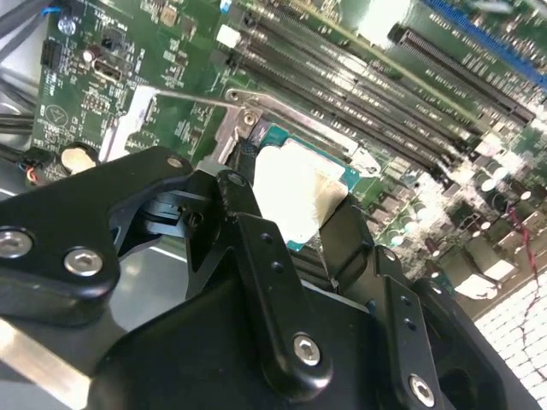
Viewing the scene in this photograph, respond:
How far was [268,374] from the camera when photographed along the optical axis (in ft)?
0.197

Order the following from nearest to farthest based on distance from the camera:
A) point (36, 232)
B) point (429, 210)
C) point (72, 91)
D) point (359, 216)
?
point (36, 232), point (359, 216), point (72, 91), point (429, 210)

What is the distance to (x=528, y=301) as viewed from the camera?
20.7cm

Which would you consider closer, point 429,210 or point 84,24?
point 84,24

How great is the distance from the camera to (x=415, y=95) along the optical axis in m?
0.180

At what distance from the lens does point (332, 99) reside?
18.4cm

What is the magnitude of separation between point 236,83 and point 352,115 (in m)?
0.066

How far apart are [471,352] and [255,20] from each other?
155 mm

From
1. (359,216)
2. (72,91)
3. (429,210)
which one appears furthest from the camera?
(429,210)

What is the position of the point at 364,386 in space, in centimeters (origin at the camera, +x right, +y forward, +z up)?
(1.9, 6.9, -3.8)

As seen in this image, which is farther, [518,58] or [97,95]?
[97,95]

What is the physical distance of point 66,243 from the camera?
62 millimetres

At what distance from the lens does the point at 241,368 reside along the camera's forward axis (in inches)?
2.39

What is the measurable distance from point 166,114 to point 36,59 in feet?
0.257

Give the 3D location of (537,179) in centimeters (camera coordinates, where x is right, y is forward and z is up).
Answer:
(16.7, 21.0, 1.5)

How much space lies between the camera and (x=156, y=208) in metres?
0.100

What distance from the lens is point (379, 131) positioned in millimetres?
194

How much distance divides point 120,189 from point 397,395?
7.5 centimetres

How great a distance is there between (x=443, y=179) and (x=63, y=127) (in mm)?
223

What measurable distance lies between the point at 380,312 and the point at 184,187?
66 millimetres

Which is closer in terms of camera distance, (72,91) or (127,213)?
(127,213)

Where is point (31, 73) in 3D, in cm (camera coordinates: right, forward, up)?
(-13.8, 19.2, 7.5)

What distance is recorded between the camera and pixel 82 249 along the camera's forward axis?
6.2cm
